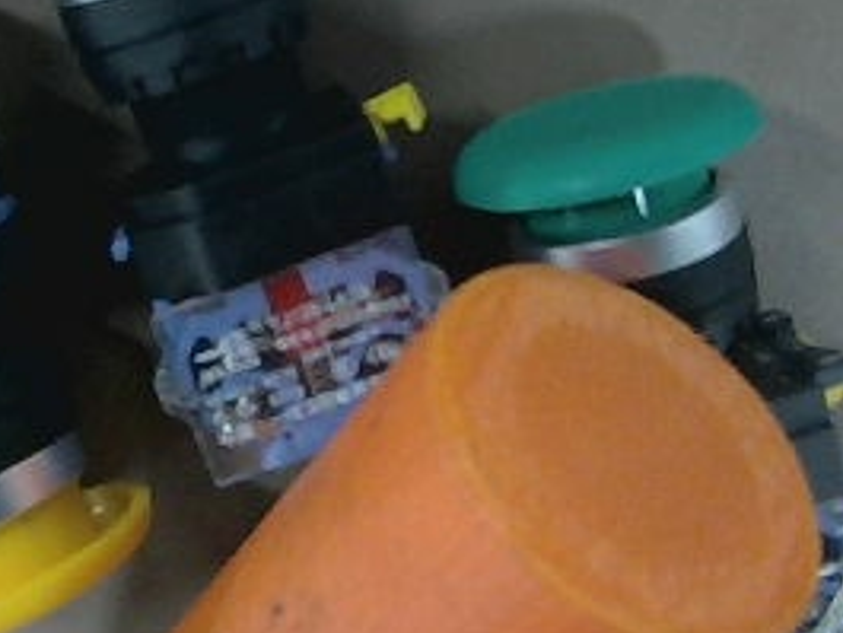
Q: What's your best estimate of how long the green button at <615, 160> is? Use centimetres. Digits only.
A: 3.6
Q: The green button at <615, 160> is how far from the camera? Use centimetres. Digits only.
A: 17.2
